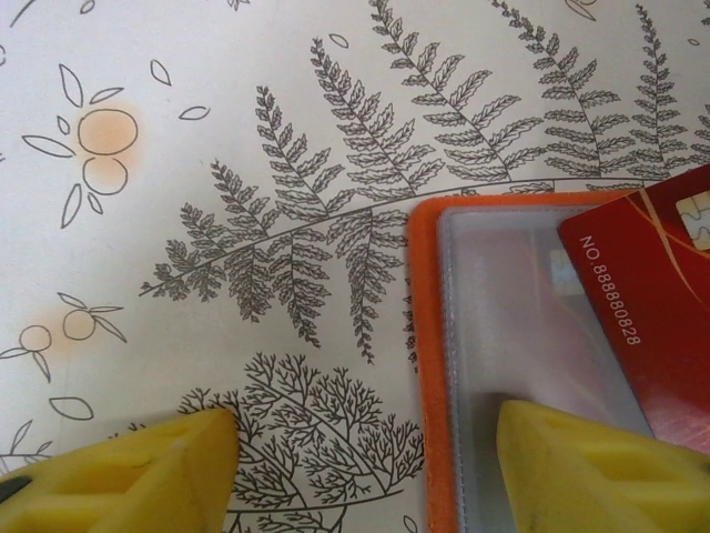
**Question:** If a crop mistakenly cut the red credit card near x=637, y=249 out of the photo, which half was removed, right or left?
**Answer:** Right

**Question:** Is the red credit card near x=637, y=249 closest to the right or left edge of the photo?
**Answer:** Right

